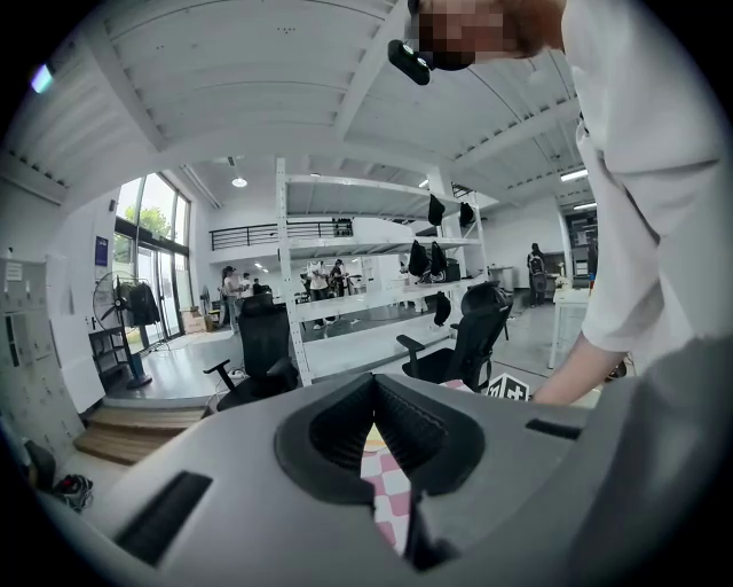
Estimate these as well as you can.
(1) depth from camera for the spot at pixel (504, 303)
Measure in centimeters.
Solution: 72 centimeters.
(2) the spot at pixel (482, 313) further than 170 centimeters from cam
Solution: No.
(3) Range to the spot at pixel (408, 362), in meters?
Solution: 1.31 meters.
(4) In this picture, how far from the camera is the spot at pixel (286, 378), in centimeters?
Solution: 106 centimeters.
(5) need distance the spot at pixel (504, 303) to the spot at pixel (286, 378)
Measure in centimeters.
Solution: 140 centimeters.
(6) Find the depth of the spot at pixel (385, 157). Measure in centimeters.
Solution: 176 centimeters.
